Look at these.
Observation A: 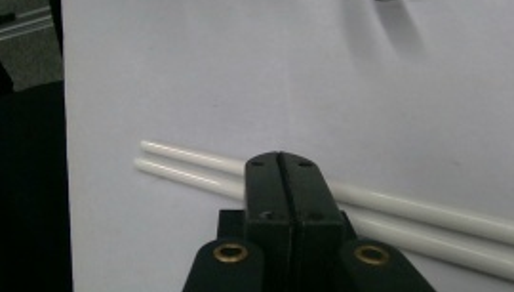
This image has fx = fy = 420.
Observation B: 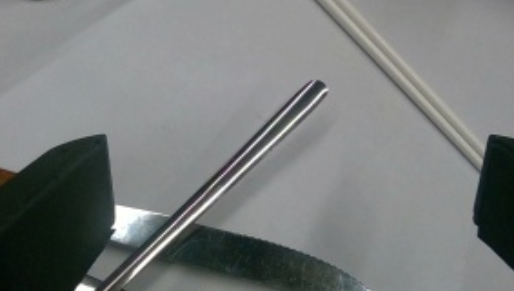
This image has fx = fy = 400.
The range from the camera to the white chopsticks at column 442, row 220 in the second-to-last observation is 116 mm.
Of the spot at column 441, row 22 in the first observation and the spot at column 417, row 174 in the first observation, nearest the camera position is the spot at column 417, row 174 in the first observation.
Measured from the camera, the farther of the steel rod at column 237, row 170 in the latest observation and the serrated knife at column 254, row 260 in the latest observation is the steel rod.
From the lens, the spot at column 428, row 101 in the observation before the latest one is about 135 mm away.
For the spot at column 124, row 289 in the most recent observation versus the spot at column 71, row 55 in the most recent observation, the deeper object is the spot at column 71, row 55 in the most recent observation.
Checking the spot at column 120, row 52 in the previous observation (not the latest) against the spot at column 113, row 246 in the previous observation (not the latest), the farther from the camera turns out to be the spot at column 120, row 52 in the previous observation (not the latest).
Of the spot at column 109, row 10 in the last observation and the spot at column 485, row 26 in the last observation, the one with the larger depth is the spot at column 485, row 26 in the last observation.
